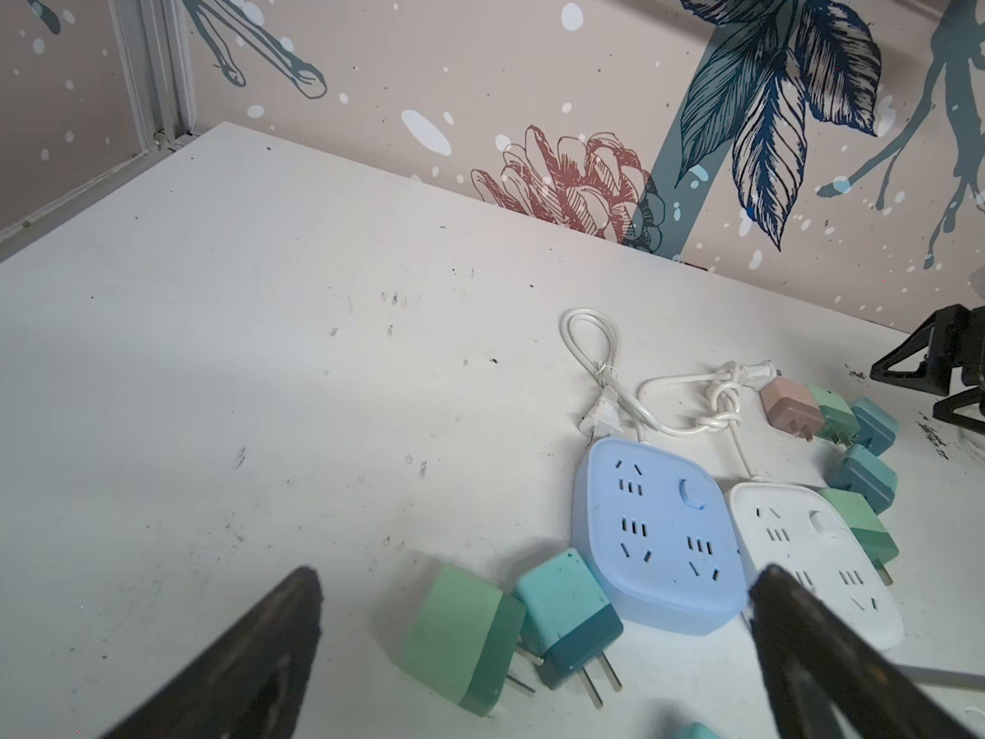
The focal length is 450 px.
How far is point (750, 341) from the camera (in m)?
0.518
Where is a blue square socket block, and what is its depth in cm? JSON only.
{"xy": [653, 530], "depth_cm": 25.9}
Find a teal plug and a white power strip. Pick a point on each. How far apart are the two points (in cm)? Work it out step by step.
Teal plug: pixel (569, 630), depth ≈ 20.9 cm
White power strip: pixel (794, 533), depth ≈ 29.0 cm
Offset across the image ≈ 15.4 cm
Depth offset = 29.0 − 20.9 = 8.1 cm
Total distance = √(offset across the image² + depth offset²) = √(15.4² + 8.1²) = 17.4 cm
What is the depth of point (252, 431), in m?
0.258
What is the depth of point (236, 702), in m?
0.069
